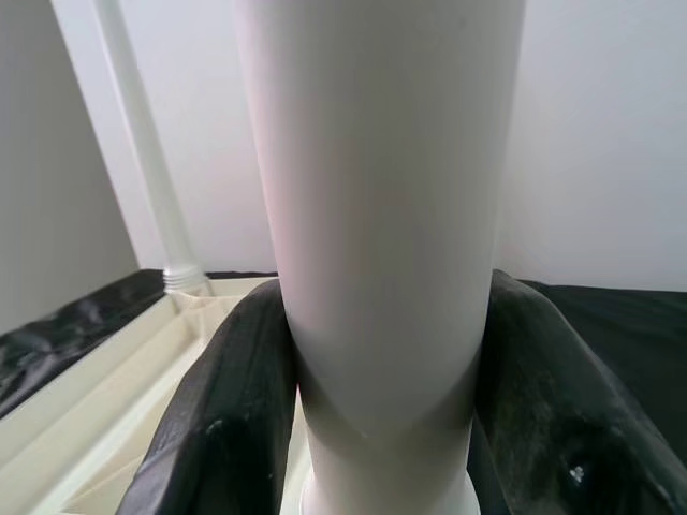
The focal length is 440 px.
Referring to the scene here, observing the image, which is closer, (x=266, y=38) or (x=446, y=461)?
(x=266, y=38)

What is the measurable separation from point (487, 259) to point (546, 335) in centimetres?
1.4

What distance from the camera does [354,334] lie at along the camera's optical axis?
0.212ft

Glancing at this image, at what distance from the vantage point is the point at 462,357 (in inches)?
2.69

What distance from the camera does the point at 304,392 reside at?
3.09 inches

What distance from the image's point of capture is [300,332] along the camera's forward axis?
7.1 centimetres

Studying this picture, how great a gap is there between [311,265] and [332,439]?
0.035 m

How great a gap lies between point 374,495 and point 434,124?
0.219ft

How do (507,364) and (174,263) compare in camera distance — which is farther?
(174,263)

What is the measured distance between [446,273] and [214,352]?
0.037 metres

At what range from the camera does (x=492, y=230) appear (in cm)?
6.4

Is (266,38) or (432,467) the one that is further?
(432,467)

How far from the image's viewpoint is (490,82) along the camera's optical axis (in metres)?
0.056

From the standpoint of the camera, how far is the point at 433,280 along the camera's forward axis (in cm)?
6.1

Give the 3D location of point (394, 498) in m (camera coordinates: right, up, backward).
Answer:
(0.009, -0.047, -0.080)

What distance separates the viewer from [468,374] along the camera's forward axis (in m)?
0.072

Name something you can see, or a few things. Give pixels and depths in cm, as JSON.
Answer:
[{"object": "leg", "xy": [375, 215], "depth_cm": 5.8}]

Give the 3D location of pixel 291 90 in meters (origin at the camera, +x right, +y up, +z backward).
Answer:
(-0.007, 0.020, -0.057)
